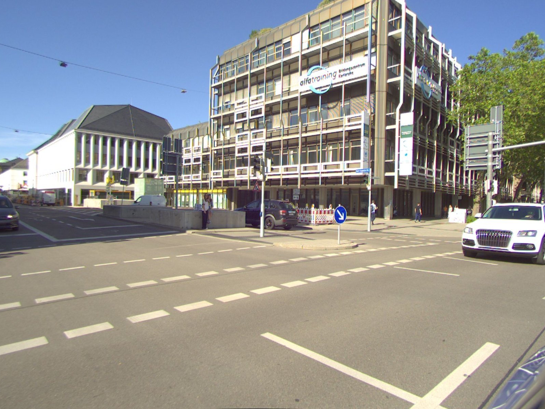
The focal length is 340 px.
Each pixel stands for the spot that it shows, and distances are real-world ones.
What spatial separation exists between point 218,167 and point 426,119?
26975mm

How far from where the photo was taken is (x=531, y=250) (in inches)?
346

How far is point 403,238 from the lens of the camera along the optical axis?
15.6 m

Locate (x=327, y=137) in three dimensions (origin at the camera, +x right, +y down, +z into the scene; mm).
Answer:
(5467, -6392, 33675)

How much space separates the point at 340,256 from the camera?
9.43m

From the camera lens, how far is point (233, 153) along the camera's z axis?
4318cm

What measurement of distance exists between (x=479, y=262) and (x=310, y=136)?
2736 centimetres

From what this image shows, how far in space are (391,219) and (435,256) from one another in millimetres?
21992

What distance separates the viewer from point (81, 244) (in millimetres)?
10879

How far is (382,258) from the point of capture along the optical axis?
923 centimetres

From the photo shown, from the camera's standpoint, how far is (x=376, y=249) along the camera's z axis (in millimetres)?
10911

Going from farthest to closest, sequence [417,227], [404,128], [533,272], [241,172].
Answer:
[241,172] > [404,128] > [417,227] > [533,272]

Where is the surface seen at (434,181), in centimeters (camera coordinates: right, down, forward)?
(1729, -241, 3689)

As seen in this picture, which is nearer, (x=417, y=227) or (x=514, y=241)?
(x=514, y=241)

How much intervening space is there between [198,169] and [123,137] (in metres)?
21.6

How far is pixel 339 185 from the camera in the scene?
3776 cm

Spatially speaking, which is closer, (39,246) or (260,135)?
(39,246)

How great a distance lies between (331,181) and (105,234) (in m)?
23.6

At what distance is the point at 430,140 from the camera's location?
37.3m

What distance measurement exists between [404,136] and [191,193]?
117 ft

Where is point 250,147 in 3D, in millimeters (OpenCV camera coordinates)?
(-2598, -6485, 39438)

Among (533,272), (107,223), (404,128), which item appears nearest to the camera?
(533,272)

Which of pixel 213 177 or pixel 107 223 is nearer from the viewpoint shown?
pixel 107 223
